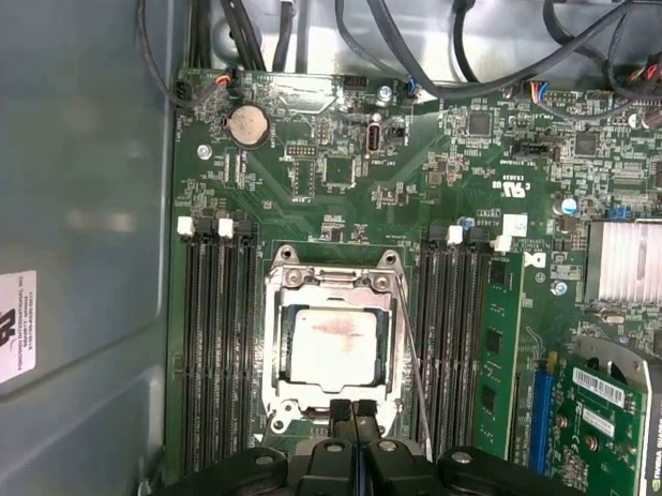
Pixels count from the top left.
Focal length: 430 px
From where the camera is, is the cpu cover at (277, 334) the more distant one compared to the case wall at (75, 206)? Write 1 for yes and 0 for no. 1
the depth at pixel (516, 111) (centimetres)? 22.8 cm
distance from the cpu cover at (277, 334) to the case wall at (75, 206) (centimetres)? 11.6 cm
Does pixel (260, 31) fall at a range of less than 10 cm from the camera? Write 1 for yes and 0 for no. 0
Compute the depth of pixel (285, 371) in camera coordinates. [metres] 0.228 m
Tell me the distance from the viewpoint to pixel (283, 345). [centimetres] 22.7 cm
